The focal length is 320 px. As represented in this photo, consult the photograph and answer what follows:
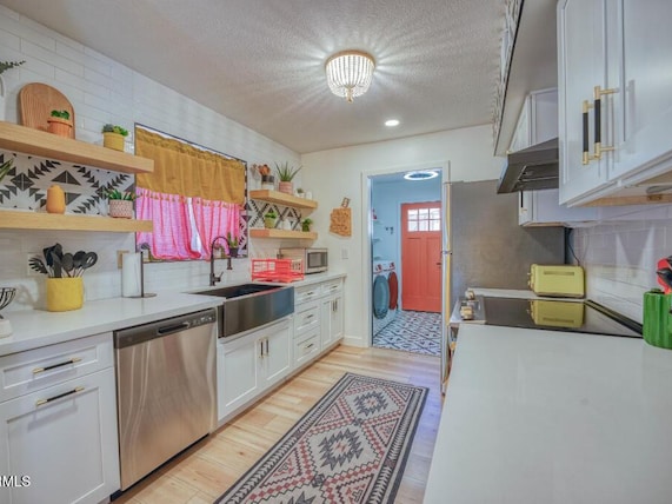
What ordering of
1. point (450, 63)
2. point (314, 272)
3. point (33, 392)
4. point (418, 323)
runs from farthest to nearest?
point (418, 323) > point (314, 272) > point (450, 63) > point (33, 392)

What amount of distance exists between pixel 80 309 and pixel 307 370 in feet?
6.72

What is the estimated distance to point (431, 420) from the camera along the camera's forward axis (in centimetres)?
224

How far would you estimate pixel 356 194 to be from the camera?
384 centimetres

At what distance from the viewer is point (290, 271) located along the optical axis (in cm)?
301

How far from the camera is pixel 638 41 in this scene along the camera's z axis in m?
0.65

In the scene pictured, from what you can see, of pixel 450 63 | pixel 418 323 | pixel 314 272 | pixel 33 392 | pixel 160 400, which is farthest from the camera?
pixel 418 323

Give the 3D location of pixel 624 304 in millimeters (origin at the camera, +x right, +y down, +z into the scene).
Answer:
(1418, 259, 1638)

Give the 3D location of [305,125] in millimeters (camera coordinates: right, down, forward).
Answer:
(-315, -1266, 3148)

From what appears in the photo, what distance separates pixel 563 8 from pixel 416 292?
4973 mm

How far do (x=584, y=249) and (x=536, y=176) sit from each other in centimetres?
103

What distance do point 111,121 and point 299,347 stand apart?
2.27 m

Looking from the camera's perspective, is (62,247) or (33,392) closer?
(33,392)

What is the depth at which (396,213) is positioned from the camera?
19.4ft

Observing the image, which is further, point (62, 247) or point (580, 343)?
point (62, 247)

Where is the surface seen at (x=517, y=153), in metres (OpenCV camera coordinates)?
(0.71, -0.39, 1.28)

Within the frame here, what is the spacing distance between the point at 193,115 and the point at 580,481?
2978 millimetres

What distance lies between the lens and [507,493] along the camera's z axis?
1.60 feet

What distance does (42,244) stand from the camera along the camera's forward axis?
1.62 metres

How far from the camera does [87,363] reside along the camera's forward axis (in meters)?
1.31

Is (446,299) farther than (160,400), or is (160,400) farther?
(446,299)

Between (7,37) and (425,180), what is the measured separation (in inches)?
200

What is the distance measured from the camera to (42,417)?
118cm
